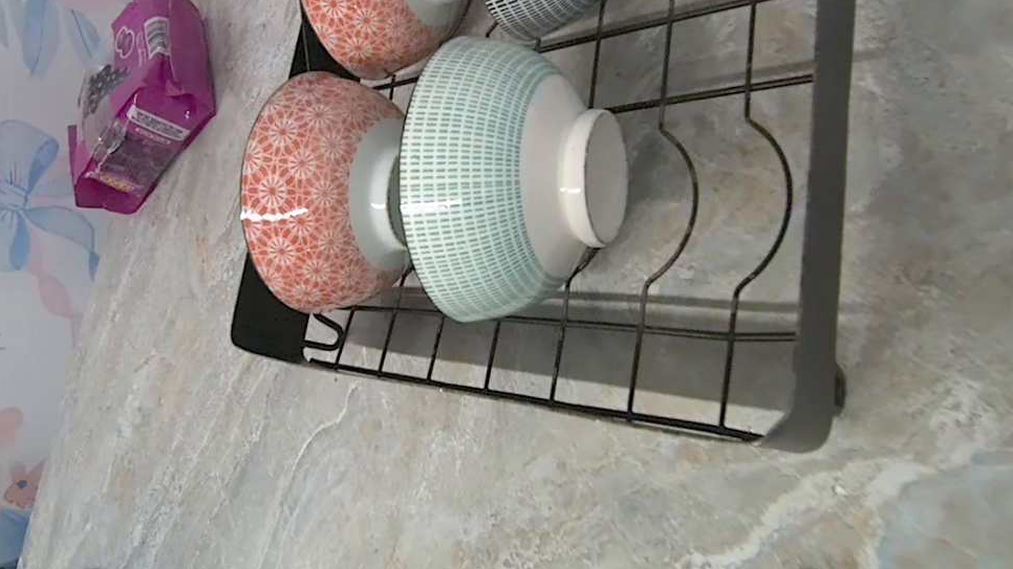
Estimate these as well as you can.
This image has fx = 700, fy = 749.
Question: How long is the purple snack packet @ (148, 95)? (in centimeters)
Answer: 19.6

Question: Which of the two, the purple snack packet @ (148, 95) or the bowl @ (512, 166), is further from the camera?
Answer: purple snack packet

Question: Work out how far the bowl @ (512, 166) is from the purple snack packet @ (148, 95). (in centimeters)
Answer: 44.2

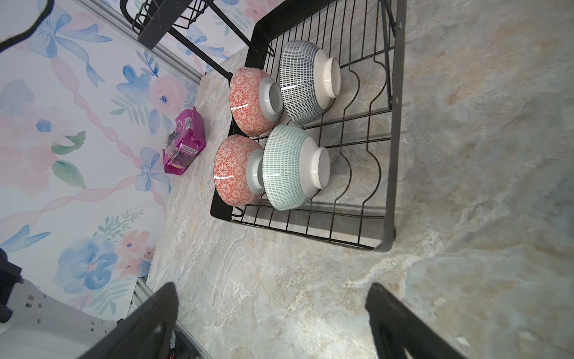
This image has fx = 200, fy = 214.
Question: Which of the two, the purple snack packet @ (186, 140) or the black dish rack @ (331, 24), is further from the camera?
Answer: purple snack packet

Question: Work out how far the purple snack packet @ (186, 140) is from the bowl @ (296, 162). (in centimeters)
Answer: 44.3

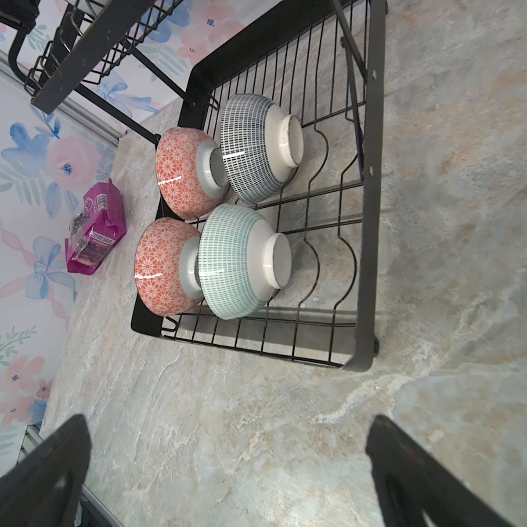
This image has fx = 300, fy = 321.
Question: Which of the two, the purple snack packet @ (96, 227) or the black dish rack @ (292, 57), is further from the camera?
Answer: purple snack packet

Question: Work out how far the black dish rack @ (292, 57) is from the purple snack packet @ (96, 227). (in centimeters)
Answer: 45.4

